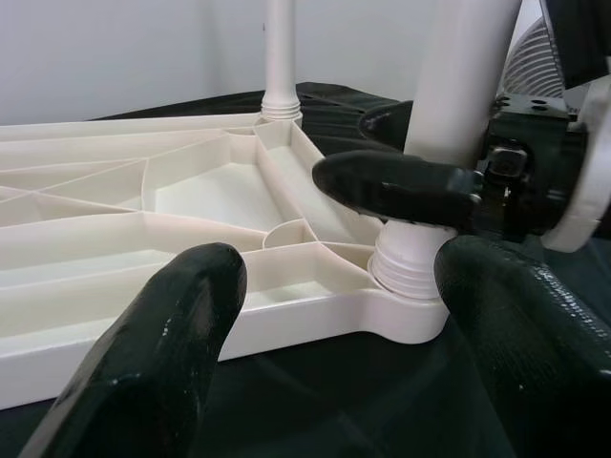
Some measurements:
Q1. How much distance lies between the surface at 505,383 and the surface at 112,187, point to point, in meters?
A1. 0.317 metres

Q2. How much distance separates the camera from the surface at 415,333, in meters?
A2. 0.201 metres

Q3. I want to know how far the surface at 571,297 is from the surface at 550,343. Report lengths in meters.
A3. 0.011 metres

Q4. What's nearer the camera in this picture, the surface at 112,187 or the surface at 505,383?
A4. The surface at 505,383

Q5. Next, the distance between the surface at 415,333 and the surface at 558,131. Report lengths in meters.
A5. 0.115 metres

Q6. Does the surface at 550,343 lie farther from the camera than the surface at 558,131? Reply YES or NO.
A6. NO

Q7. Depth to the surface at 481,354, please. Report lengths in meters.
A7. 0.079 metres

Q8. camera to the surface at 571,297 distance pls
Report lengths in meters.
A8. 0.066 metres

